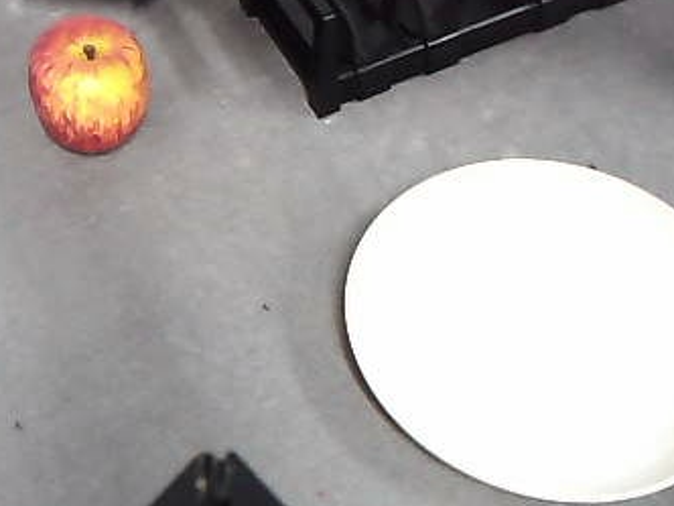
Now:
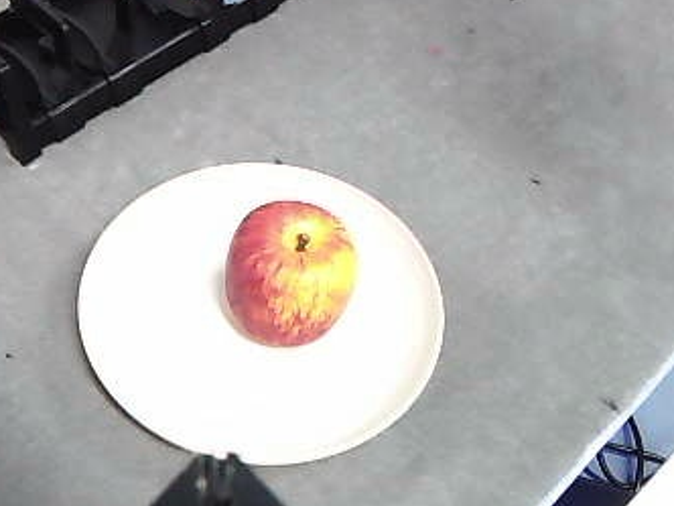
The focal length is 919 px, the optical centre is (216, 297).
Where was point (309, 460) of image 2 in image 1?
[558, 500]
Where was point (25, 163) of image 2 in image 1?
[321, 116]
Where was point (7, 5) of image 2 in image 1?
out of view
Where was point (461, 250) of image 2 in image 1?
out of view
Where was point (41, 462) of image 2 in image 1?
[276, 421]
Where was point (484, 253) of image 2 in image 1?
out of view
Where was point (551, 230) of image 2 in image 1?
out of view
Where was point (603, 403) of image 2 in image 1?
out of view
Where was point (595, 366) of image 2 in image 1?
out of view
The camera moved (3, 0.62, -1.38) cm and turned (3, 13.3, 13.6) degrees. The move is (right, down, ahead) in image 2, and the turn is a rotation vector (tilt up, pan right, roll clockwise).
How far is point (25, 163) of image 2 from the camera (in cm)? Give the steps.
Same point in image 1: (321, 116)
Lens distortion: small
Without the rotation = (321, 116) rotated by (-3, -13.3, -13.6) degrees = (69, 170)
Parallax in x = 69 − 25 = 44 px
Pixels from centre = 69 − 216 = -147 px
Depth = (focal length × move right − pixels from centre × move ahead) ÷ parallax = (919 × 3 − (-147) × (-1.38)) ÷ 44 = (2757 − 202.86) ÷ 44 = 2554.14 ÷ 44 = 58.0 cm
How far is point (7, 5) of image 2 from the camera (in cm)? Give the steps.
Same point in image 1: out of view, so can't triangulate
Depth ≈ 66.1 cm
